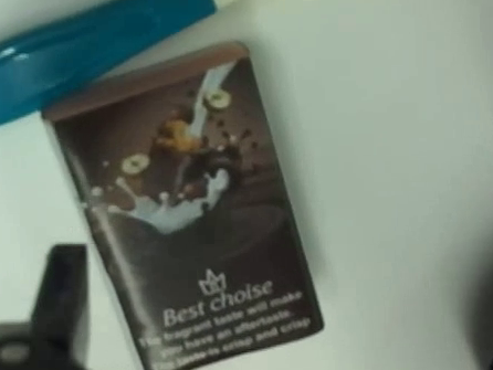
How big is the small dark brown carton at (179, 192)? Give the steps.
Physical size ≈ 7.4 cm
Edge pixels: (142, 70), (230, 355)
Size in the image = √((230 - 142)² + (355 - 70)²) = 298 px
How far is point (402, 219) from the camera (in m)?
0.214
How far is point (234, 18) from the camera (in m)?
0.191
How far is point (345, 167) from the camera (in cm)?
20.7
